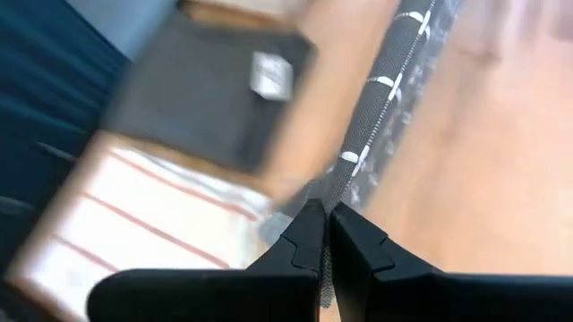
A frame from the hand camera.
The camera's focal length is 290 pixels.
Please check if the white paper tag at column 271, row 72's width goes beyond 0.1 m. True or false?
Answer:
false
